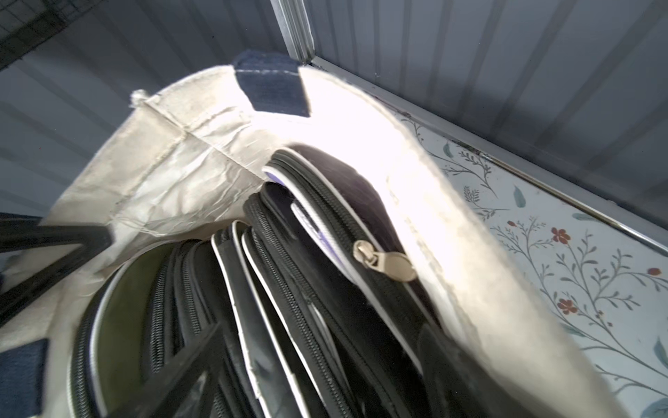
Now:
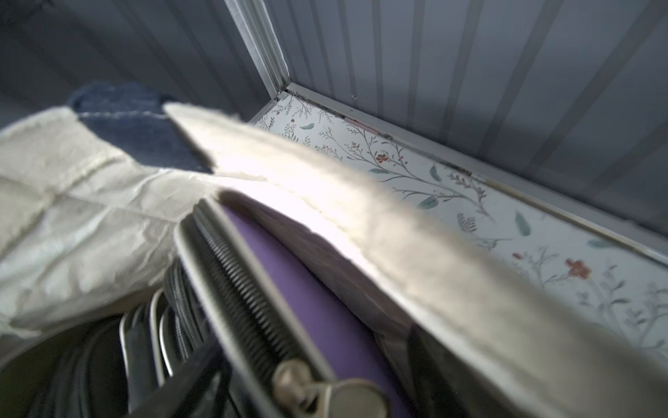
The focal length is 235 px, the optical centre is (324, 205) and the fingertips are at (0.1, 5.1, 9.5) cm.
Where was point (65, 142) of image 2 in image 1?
[208, 92]
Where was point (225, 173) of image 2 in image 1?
[312, 120]
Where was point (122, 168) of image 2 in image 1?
[231, 116]
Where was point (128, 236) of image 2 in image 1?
[216, 174]
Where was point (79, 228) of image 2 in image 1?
[191, 162]
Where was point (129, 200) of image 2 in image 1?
[224, 144]
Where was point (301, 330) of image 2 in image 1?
[365, 228]
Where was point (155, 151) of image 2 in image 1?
[275, 99]
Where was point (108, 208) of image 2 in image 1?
[210, 148]
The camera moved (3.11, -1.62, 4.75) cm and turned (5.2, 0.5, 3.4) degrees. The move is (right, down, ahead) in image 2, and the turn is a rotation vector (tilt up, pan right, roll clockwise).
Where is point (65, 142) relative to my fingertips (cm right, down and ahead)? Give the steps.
In image 1: (208, 92)
Lens distortion: small
Corrected for the turn = (208, 92) rotated by (-5.2, -0.5, -3.4) degrees = (204, 124)
Shift in x = 204 − 65 = 139 px
Pixels from centre = 204 − 324 = -120 px
Depth = (focal length × move right − pixels from centre × move ahead) / shift = (235 × 3.11 − (-120) × 4.75) / 139 = (730.85 − (-570)) / 139 = 1300.85 / 139 = 9.4 cm
Right of the camera = (x − centre x) × depth / focal length = (65 − 324) × 9.4 / 235 = -10.4 cm
Down from the camera = (y − centre y) × depth / focal length = (142 − 205) × 9.4 / 235 = -2.5 cm
Offset = (right, down, depth) − fingertips = (-10.4, -2.5, 9.4) − (0.1, 5.1, 9.5) = (-10.5, -7.6, -0.1) cm
Would closing now pinch that exact spot? no
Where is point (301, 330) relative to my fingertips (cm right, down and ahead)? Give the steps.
In image 1: (365, 228)
Lens distortion: small
Corrected for the turn = (365, 228) rotated by (-5.2, -0.5, -3.4) degrees = (365, 247)
Shift in y = 247 − 330 = -83 px
Pixels from centre = 247 − 205 = 42 px
Depth = (focal length × move down − pixels from centre × move ahead) / shift = (235 × (-1.62) − 42 × 4.75) / (-83) = (-380.7 − 199.5) / (-83) = -580.2 / (-83) = 7.0 cm
Right of the camera ≈ -0.7 cm
Down from the camera ≈ 3.5 cm
Offset = (right, down, depth) − fingertips = (-0.7, 3.5, 7.0) − (0.1, 5.1, 9.5) = (-0.8, -1.6, -2.5) cm
Would closing now pinch that exact spot? no
